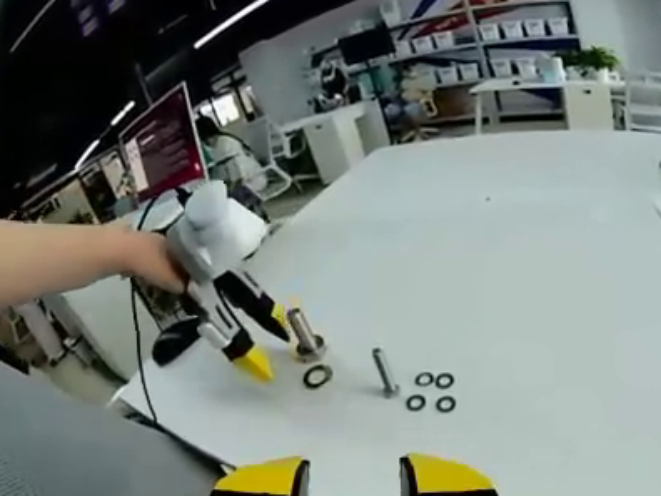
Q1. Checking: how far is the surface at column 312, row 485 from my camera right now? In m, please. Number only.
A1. 0.255

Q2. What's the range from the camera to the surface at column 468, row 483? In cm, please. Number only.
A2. 7.7

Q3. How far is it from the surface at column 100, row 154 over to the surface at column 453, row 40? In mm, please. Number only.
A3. 5688

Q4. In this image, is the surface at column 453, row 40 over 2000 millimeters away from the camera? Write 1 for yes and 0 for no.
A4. 1

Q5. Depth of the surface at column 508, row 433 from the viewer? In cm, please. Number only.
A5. 23.5

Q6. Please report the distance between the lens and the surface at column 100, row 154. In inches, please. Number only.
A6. 183.1

